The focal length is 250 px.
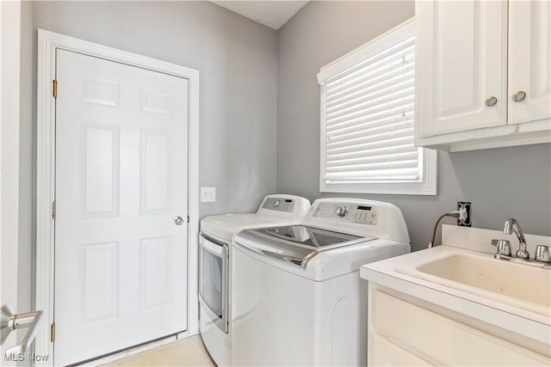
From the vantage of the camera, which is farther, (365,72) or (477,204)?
(365,72)

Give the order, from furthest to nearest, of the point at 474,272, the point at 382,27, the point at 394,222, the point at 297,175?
the point at 297,175, the point at 382,27, the point at 394,222, the point at 474,272

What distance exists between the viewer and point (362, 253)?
1.13m

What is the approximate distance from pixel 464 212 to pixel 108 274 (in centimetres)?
221

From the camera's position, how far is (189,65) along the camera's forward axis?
2.14m

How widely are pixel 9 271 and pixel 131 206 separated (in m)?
1.31

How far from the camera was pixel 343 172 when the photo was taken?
1907 mm

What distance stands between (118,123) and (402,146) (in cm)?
192

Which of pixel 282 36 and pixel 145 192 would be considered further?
pixel 282 36

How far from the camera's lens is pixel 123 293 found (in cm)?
184

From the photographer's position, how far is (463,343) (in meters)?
0.71

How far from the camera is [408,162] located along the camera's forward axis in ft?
4.89

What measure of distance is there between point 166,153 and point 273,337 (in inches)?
60.4

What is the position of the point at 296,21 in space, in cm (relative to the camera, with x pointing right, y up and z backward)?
(20, 153, -238)

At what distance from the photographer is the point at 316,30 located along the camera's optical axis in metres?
2.15

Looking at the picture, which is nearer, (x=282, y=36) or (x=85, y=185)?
(x=85, y=185)

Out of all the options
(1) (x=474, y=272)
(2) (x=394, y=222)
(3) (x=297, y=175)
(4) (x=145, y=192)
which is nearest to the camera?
(1) (x=474, y=272)

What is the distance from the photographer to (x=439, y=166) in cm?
134

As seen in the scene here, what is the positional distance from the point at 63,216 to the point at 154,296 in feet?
2.81

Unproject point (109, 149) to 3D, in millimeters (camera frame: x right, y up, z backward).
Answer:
(-1172, 238, -1798)

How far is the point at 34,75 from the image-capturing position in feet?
5.11

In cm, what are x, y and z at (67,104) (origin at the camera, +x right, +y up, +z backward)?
(-135, 52, -166)

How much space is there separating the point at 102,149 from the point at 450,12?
210 cm
